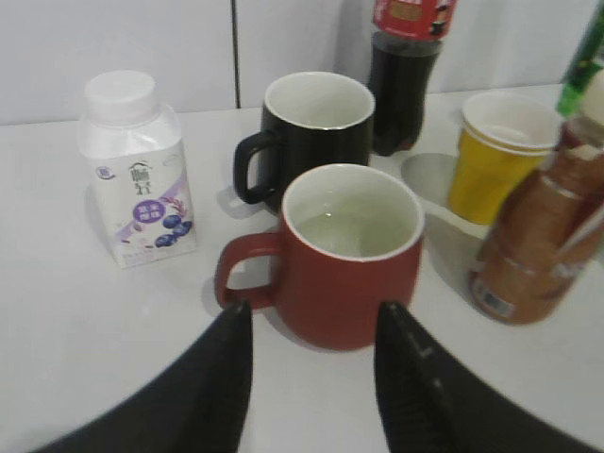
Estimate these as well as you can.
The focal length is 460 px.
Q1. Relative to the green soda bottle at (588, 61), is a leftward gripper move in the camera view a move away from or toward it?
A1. Away from

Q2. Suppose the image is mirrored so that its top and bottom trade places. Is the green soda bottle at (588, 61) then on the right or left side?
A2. Right

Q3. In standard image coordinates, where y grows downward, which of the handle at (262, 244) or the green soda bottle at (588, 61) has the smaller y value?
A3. The green soda bottle

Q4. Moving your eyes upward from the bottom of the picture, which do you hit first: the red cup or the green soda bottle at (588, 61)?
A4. The red cup

